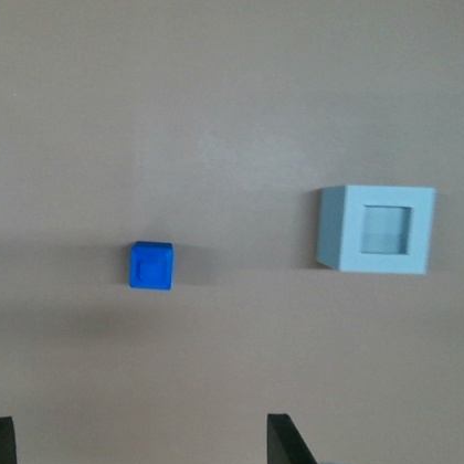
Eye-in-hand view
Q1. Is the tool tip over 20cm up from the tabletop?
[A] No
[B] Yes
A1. B

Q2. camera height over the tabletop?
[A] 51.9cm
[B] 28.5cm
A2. A

